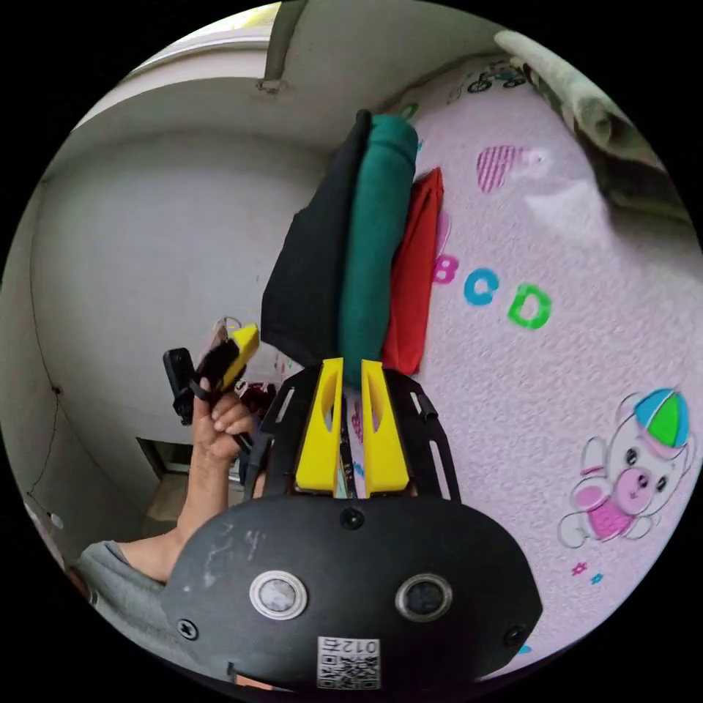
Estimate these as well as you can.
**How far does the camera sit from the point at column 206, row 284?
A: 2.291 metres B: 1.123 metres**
B: 1.123 metres

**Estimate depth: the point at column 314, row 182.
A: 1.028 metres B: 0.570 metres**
A: 1.028 metres

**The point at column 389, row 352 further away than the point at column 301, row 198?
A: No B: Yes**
A: No

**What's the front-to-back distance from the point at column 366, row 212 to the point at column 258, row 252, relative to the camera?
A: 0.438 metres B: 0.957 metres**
B: 0.957 metres

